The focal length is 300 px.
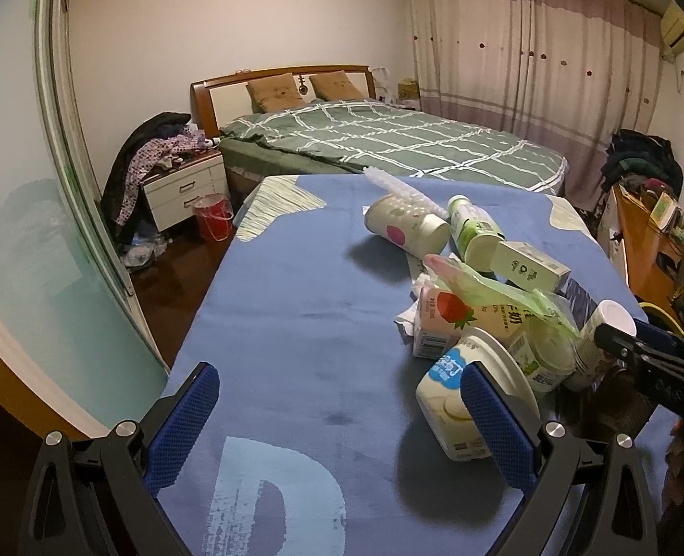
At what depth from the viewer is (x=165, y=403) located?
76 millimetres

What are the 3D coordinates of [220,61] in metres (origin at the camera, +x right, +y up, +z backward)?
(-0.922, 1.688, -1.694)

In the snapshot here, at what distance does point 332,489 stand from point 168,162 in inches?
75.33

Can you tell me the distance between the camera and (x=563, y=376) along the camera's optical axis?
0.500 ft

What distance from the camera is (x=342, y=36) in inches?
87.26

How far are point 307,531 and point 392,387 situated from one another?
0.428 feet

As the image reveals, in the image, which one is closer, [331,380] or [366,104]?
[331,380]

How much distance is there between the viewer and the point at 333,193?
47.8 centimetres

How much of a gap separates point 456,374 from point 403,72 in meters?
3.858

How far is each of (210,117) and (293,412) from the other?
2.285 m

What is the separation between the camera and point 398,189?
0.330 meters

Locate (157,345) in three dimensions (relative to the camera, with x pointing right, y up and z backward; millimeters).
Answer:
(-869, -314, -1173)

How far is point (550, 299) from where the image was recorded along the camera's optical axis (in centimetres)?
18.4

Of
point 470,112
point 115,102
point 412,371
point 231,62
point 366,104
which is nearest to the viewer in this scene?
point 412,371

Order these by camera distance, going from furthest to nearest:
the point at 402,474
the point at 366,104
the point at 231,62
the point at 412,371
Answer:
the point at 366,104 → the point at 231,62 → the point at 412,371 → the point at 402,474

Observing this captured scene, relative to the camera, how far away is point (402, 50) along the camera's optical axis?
2.743 m

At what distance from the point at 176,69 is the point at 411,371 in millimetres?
2402

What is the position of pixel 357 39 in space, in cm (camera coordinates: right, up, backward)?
(18.0, 247.8, -232.7)

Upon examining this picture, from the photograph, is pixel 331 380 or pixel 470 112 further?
pixel 470 112

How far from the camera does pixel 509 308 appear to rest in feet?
0.744

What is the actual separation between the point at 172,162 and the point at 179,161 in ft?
0.153

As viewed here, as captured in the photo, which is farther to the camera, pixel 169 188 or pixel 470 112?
pixel 470 112

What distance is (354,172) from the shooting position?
1.152m
